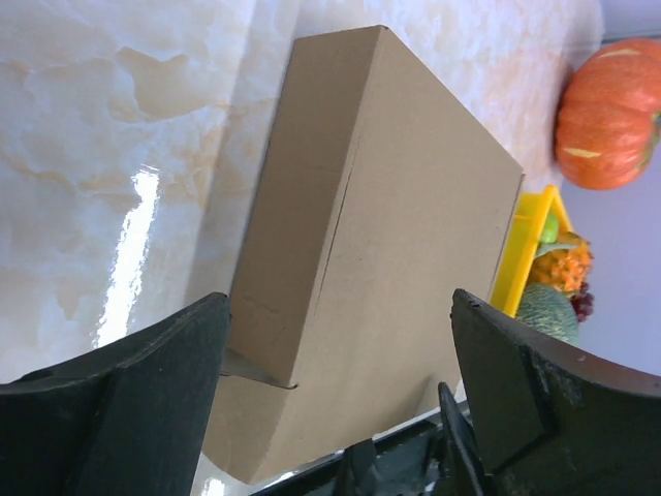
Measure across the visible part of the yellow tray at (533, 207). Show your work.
Actual span ≈ 15.9 cm
Edges: (517, 310), (553, 186)
Apparent span = √((553 − 517)² + (310 − 186)²) = 129 px
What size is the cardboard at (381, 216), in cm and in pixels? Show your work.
Actual span ≈ 23.3 cm
Edges: (321, 456), (420, 61)
Apparent span = √((420 − 321)² + (456 − 61)²) = 407 px
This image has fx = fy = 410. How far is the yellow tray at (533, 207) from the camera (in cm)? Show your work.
Distance from the camera = focal length × actual span / apparent span = 410 × 15.9 / 129 = 50.5 cm
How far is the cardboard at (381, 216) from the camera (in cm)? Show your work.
Distance from the camera = focal length × actual span / apparent span = 410 × 23.3 / 407 = 23.5 cm
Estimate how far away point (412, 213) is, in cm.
24.5
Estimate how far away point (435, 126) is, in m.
0.24
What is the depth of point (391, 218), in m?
0.23
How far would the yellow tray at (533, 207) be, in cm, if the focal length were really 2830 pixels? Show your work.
Distance from the camera = focal length × actual span / apparent span = 2830 × 15.9 / 129 = 348.8 cm
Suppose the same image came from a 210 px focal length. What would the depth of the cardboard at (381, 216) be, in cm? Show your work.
Distance from the camera = focal length × actual span / apparent span = 210 × 23.3 / 407 = 12.0 cm
